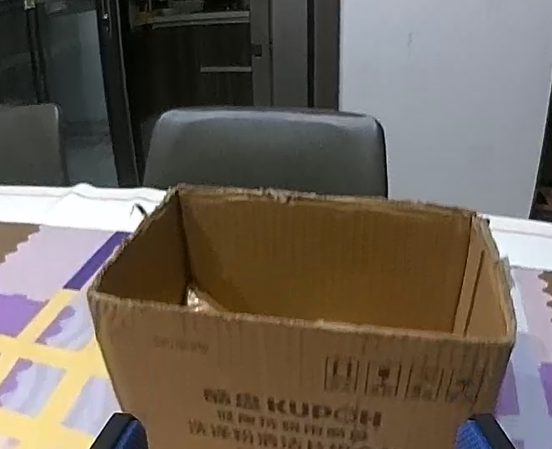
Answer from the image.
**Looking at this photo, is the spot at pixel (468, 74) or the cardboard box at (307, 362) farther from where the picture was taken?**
spot at pixel (468, 74)

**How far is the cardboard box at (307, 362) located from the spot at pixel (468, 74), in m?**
1.246

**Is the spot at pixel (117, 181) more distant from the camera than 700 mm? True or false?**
true

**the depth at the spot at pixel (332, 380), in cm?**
25.6

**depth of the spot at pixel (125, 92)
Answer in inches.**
65.0

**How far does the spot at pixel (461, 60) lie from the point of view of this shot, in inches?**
50.1

